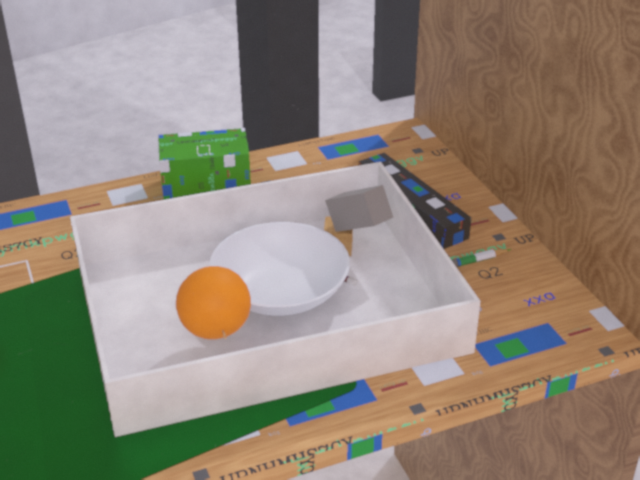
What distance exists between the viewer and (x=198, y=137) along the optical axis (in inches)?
53.20

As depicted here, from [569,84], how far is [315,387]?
1.485 feet

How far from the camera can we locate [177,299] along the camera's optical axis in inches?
41.57

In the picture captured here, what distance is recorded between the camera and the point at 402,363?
3.531ft

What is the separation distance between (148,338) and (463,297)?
35.8cm

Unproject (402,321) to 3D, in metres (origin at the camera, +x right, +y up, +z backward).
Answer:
(0.087, -0.086, -1.040)

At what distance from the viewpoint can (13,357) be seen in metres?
1.100

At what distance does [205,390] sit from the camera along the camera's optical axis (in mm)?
1007

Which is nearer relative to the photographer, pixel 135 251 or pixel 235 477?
pixel 235 477

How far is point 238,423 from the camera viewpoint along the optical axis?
101.8cm

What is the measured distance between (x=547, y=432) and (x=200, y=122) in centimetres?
199.0

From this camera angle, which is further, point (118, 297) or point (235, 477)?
point (118, 297)

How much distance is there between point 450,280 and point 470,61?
1.212 feet

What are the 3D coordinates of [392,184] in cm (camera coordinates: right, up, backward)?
(9.2, 7.0, -124.8)

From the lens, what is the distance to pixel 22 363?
109.2cm

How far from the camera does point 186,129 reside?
309.0 centimetres

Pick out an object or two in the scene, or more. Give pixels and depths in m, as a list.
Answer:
- block (359,208): 1.173 m
- bowl (285,265): 1.221 m

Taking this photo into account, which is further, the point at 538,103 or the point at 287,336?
the point at 538,103
